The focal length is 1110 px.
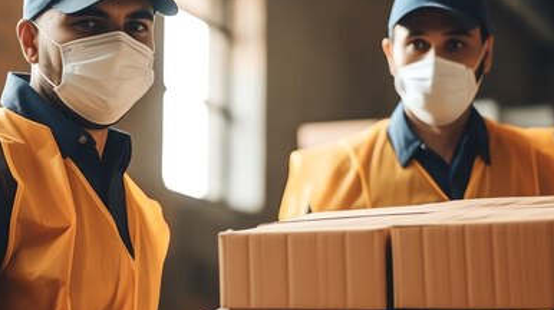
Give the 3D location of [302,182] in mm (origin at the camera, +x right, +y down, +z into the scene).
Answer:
(72, 81, 3202)

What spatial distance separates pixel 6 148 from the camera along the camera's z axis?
6.50 ft

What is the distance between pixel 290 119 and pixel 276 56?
1.87 feet

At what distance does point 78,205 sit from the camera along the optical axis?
2115 mm

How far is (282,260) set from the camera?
1.65m

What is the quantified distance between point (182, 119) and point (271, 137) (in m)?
1.10

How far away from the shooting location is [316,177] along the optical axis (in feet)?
10.4

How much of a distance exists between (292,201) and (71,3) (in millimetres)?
1166

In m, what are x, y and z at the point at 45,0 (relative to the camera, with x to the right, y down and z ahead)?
(-0.48, -0.32, 2.28)

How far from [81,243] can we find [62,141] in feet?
0.82

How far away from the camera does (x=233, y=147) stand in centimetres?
852

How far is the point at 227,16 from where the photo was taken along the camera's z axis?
27.9 feet

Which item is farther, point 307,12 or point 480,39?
point 307,12

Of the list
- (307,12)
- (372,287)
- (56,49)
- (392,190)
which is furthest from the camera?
(307,12)

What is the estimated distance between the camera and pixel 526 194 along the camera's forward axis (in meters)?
3.11

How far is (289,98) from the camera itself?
9.04 meters

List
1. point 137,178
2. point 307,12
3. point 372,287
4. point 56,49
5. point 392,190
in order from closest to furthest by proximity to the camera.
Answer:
point 372,287, point 56,49, point 392,190, point 137,178, point 307,12

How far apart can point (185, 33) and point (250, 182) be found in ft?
4.31

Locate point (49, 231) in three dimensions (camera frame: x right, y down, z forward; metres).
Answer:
(-0.41, 0.14, 1.98)

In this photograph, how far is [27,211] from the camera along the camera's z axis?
1947 millimetres

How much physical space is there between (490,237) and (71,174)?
0.92 meters

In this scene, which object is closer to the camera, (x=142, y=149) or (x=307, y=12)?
(x=142, y=149)

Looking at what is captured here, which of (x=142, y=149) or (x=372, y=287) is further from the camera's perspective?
(x=142, y=149)
